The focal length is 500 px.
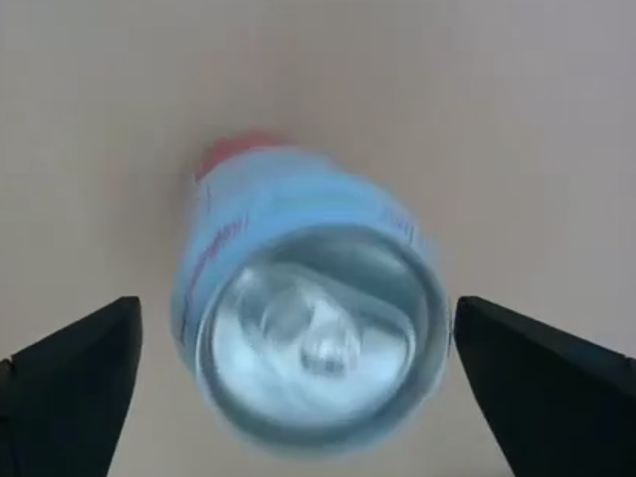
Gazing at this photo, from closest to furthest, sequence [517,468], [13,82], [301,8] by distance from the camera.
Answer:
1. [517,468]
2. [13,82]
3. [301,8]

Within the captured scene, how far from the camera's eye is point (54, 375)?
0.216ft

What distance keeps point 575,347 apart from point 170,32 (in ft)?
0.58

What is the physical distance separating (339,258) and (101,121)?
5.27 inches

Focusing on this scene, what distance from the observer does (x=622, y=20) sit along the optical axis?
0.25 meters

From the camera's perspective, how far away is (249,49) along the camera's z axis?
0.667 feet

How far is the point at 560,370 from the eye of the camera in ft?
0.27

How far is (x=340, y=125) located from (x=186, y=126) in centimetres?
6.8

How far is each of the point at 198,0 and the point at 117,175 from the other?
0.08 metres

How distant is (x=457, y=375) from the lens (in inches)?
10.80

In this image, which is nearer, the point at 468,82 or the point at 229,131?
the point at 229,131

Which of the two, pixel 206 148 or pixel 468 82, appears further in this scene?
pixel 468 82

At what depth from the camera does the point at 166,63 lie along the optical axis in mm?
196

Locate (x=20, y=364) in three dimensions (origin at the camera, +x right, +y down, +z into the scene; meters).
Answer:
(-0.044, 0.019, 0.068)

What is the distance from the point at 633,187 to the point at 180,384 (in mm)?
249

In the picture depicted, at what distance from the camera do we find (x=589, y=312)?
0.29 meters

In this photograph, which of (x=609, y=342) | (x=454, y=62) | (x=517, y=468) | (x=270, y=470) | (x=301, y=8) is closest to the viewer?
(x=517, y=468)

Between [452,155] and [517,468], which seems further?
[452,155]

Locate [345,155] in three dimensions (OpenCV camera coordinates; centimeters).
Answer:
(1.1, -3.7, 22.7)

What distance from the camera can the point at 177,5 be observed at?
191 mm

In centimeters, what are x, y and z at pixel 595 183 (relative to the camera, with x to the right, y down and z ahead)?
(13.7, -2.8, 26.6)

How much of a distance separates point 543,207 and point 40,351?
0.25 meters

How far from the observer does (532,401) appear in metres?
0.09
